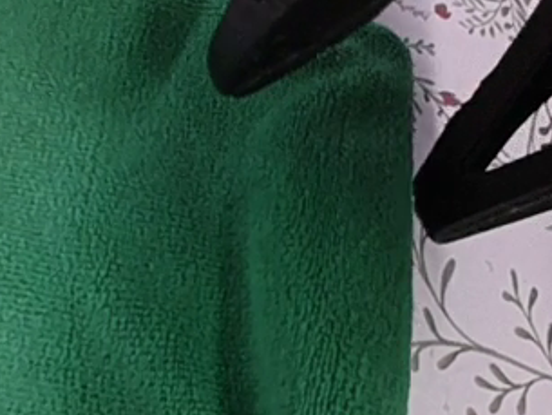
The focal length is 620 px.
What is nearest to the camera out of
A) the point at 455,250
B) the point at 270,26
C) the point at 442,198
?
the point at 270,26

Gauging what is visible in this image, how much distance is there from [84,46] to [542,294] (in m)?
0.14

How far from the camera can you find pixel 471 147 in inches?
5.23

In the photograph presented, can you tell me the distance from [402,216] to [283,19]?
4.8 cm

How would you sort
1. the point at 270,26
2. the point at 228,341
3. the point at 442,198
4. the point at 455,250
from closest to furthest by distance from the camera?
1. the point at 270,26
2. the point at 228,341
3. the point at 442,198
4. the point at 455,250

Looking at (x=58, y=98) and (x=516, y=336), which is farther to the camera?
(x=516, y=336)

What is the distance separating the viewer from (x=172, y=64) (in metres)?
0.14

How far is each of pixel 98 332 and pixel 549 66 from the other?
0.373 ft

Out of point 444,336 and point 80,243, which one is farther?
point 444,336

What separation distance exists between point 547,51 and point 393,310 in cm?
7.5

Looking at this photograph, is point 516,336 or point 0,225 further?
point 516,336

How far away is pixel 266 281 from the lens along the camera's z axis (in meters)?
0.11

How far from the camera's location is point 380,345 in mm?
101

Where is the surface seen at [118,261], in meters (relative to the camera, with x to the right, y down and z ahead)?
(-0.029, 0.010, 0.110)

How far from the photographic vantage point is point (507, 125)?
0.440 ft

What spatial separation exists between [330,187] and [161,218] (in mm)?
32

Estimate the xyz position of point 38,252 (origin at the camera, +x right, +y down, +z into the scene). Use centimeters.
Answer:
(-4.2, 0.7, 10.4)

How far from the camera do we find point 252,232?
0.375 feet

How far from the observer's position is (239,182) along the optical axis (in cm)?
12.2

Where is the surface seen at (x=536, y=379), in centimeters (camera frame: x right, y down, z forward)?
(6.8, 4.4, 14.7)

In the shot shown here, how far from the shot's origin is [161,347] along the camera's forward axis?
0.10m

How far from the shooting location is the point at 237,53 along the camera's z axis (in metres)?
0.09
